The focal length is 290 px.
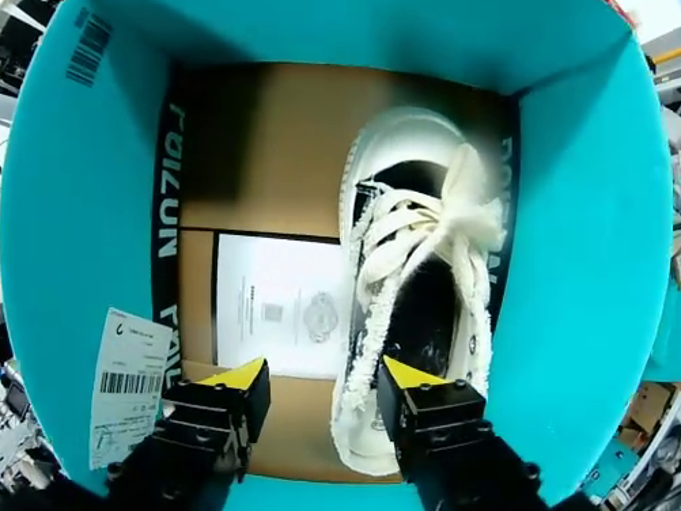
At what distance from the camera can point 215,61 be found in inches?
6.76

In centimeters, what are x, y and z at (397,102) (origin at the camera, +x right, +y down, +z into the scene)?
(4.4, -11.6, 19.3)

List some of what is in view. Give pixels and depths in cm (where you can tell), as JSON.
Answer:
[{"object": "printed sheet", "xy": [277, 305], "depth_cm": 21.3}, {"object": "shoebox", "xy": [82, 208], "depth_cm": 9.9}, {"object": "shoe", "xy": [420, 264]}]

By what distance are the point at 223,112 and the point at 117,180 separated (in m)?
0.104

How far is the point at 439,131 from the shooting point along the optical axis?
14.7 cm

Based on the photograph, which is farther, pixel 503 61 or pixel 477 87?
pixel 477 87

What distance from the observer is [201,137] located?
0.193m

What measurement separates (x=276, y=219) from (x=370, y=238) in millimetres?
99

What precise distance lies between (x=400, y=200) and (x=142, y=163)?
158mm

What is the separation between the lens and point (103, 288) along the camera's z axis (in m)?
0.120

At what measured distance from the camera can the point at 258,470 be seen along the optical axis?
22.8 cm

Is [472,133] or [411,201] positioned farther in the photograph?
[472,133]

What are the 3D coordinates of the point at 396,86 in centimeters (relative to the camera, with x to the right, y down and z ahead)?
(4.4, -13.1, 19.1)

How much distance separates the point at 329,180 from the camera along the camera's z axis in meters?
0.202

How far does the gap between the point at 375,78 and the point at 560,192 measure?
155 mm

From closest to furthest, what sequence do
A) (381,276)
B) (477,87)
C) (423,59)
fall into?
(381,276)
(423,59)
(477,87)

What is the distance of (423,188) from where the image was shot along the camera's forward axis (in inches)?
5.65

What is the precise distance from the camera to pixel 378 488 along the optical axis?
22.5 cm
